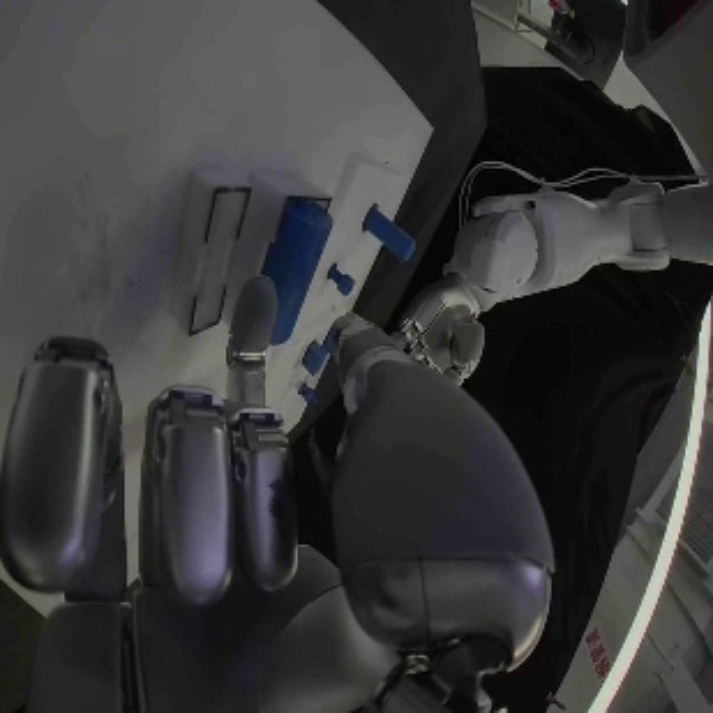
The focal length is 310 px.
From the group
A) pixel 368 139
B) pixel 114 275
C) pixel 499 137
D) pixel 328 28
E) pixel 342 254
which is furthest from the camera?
pixel 499 137

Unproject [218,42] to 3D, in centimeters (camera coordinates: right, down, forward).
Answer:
(-3.8, -8.0, 7.2)

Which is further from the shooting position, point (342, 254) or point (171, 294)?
point (342, 254)

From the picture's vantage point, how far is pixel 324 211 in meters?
0.144

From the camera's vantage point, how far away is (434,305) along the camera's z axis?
40.4cm

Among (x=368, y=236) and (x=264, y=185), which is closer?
(x=264, y=185)

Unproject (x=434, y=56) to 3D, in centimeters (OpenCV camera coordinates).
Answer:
(7.3, -19.2, 20.9)

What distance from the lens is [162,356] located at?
12.5cm

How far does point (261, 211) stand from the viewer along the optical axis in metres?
0.116

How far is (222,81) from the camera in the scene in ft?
0.268

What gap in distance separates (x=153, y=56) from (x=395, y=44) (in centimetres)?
15.3

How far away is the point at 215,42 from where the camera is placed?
7.1 centimetres

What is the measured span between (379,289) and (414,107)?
25.9 centimetres

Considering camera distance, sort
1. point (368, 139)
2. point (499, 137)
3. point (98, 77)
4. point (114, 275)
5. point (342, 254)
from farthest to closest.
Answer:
point (499, 137)
point (342, 254)
point (368, 139)
point (114, 275)
point (98, 77)

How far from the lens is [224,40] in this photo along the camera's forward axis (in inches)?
2.88

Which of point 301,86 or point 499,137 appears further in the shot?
point 499,137

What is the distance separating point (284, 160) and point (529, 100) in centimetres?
146.7

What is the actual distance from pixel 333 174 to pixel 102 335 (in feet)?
0.466

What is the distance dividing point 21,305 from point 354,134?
0.582 ft

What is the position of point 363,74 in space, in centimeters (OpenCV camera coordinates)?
(1.0, -12.3, 14.6)

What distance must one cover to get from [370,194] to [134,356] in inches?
7.47

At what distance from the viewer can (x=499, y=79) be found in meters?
1.109

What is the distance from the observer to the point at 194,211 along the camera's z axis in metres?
0.097
